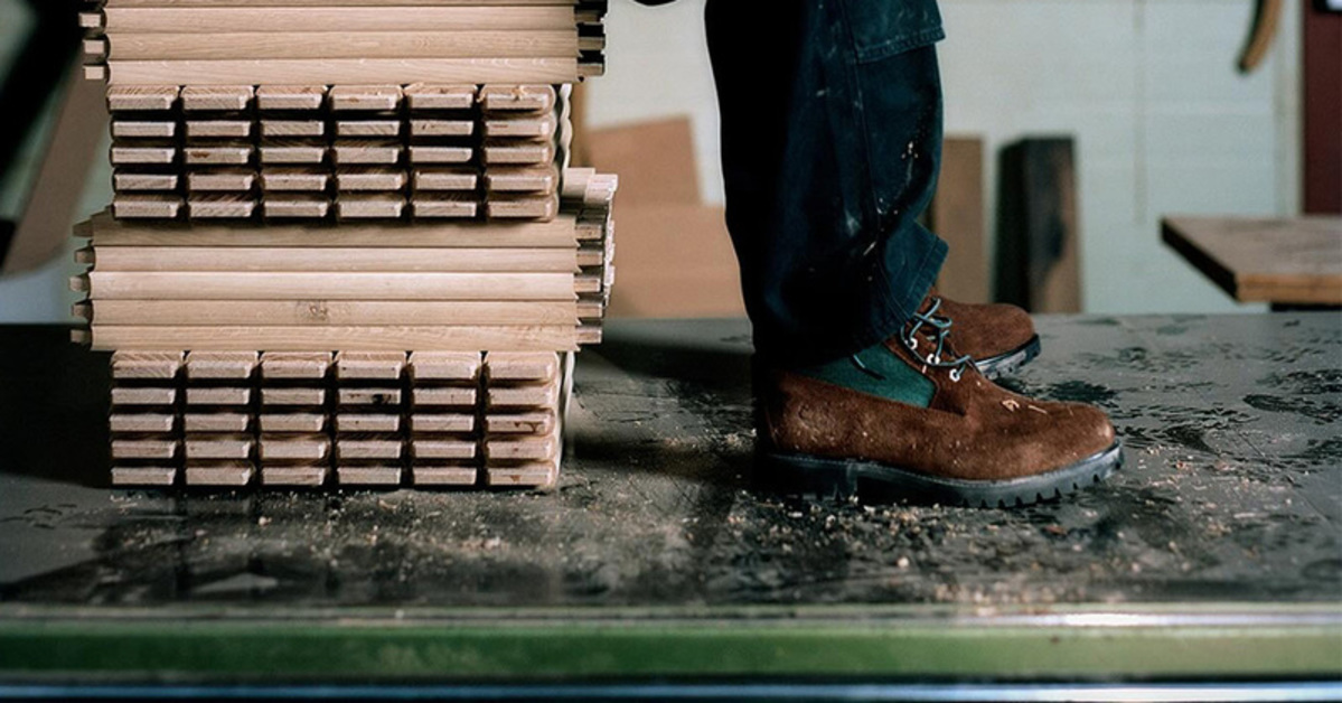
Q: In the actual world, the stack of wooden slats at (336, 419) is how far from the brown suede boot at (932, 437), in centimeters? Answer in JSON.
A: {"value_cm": 50}
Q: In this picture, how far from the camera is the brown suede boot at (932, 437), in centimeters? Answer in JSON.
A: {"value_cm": 178}
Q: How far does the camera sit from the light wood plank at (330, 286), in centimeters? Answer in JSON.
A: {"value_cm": 181}
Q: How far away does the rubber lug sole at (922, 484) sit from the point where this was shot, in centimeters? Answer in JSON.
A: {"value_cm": 178}
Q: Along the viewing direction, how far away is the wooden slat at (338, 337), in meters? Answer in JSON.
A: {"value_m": 1.82}
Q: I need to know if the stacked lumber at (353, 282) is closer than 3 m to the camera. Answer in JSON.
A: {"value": true}
